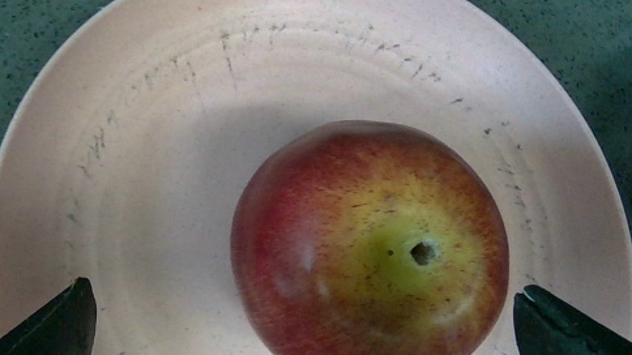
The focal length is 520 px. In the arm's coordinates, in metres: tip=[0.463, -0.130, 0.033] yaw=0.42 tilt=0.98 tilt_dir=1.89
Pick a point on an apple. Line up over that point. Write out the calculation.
Apple: at (371, 243)
Going straight down, the gripper lands at: (256, 339)
Gap right in the picture ~ 0.023 m
Gap up in the picture ~ 0.019 m
Picture right, in the arm's axes = (cos(yaw), sin(yaw)) = (cos(0.42), sin(0.42)) = (0.913, 0.408)
Picture up, in the arm's axes = (-sin(yaw), cos(yaw)) = (-0.408, 0.913)
Move = gap right * picture right + gap up * picture up = 0.023 * (0.913, 0.408) + 0.019 * (-0.408, 0.913) = (0.013, 0.027) m
Target = tip + move = (0.463, -0.130) + (0.013, 0.027) = (0.476, -0.103) m
Distance to move = sqrt(0.013**2 + 0.027**2) = 0.030 m
Lined up before the move (within 0.02 m)? 0.030 >= 0.02, so no
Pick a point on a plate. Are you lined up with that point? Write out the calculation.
Plate: at (139, 137)
Going straight down, the gripper lands at: (256, 339)
Gap right in the picture ~ -0.039 m
Gap up in the picture ~ 0.079 m
Picture right, in the arm's axes = (cos(yaw), sin(yaw)) = (cos(0.42), sin(0.42)) = (0.913, 0.408)
Picture up, in the arm's axes = (-sin(yaw), cos(yaw)) = (-0.408, 0.913)
Move = gap right * picture right + gap up * picture up = -0.039 * (0.913, 0.408) + 0.079 * (-0.408, 0.913) = (-0.068, 0.056) m
Target = tip + move = (0.463, -0.130) + (-0.068, 0.056) = (0.395, -0.074) m
Distance to move = sqrt((-0.068)**2 + 0.056**2) = 0.088 m
Lined up (within 0.02 m)? 0.088 >= 0.02, so no
